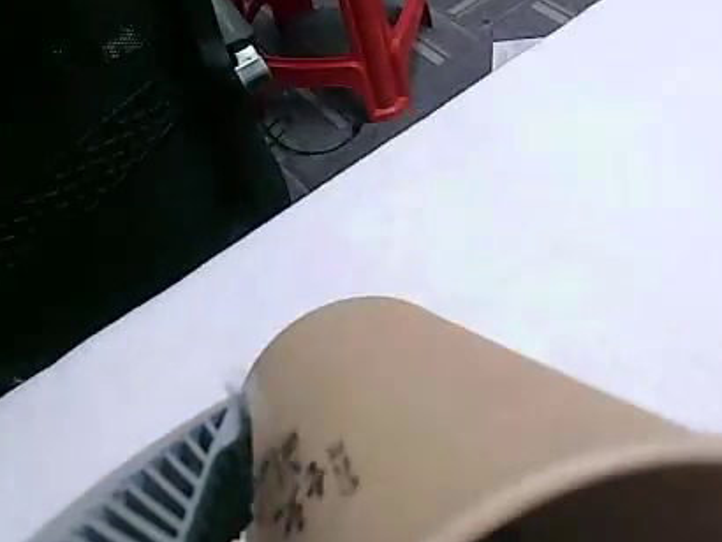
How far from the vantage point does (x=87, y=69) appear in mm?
593

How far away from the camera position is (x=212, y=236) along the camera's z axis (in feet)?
2.684

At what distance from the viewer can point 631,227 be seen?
1.363 feet

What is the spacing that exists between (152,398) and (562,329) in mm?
208

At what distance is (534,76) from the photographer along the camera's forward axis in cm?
48.7

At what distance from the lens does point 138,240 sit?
75.4 cm

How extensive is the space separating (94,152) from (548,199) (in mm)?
402

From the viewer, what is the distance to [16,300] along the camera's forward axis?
0.710 metres

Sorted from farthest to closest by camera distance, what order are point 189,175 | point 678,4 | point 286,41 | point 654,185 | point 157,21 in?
point 286,41 → point 189,175 → point 157,21 → point 678,4 → point 654,185

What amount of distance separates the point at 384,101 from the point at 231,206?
0.686 meters

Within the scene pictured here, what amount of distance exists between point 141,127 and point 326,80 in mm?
764

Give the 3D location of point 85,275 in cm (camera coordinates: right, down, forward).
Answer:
(-26.3, 0.4, 74.1)

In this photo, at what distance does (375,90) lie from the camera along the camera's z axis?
1418mm

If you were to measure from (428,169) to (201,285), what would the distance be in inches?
5.75

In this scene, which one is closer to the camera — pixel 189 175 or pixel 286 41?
pixel 189 175

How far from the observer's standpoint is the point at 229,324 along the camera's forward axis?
424 mm

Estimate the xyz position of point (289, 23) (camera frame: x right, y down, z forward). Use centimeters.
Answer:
(-14.4, -50.1, 160.0)

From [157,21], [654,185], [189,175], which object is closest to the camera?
[654,185]

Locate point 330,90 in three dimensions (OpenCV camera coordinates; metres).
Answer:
(-0.059, -0.347, 1.525)

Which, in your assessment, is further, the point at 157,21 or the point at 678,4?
the point at 157,21

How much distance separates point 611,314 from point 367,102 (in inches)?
43.01

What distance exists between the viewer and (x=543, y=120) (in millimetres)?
466
